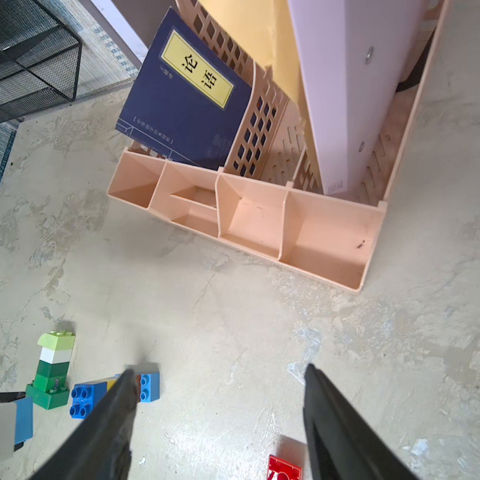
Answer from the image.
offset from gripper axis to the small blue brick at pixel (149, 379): left 3.8 inches, down 8.9 inches
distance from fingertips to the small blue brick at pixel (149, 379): 11.9 inches
